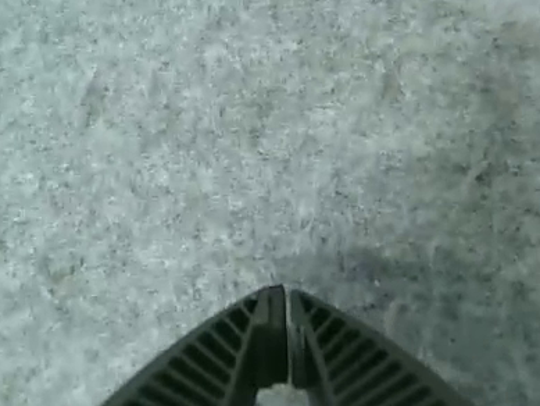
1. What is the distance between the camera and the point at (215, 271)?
17 cm from the camera.
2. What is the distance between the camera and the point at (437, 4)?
19 cm from the camera.
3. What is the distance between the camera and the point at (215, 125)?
19 cm from the camera.
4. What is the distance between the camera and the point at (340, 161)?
18 cm from the camera.
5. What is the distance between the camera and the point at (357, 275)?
16 cm from the camera.
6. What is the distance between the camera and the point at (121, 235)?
18 cm from the camera.
